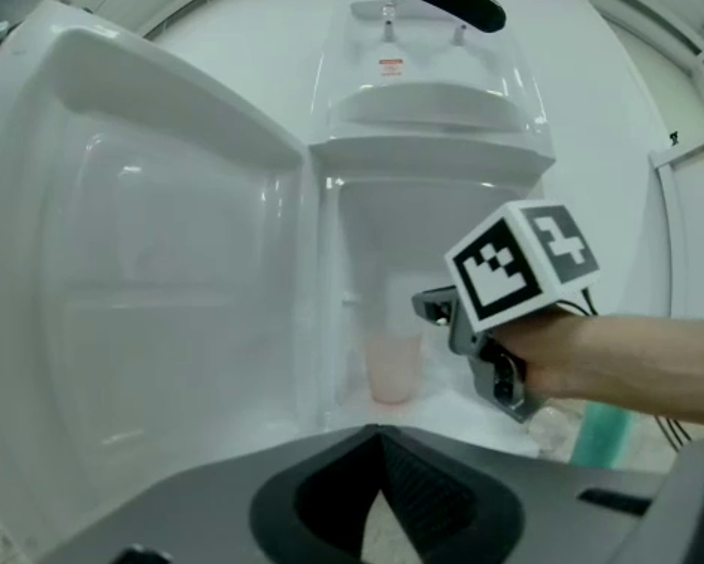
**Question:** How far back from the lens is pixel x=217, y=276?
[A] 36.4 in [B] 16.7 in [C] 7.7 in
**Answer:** C

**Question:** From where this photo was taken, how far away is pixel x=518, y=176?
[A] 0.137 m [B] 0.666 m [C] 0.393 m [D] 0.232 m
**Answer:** D

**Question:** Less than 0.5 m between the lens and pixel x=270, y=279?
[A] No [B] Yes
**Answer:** B

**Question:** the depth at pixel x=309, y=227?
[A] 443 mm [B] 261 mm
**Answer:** B

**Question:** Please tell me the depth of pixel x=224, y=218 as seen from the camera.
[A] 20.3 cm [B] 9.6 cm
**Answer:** A

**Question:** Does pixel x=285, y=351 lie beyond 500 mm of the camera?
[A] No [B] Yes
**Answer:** A

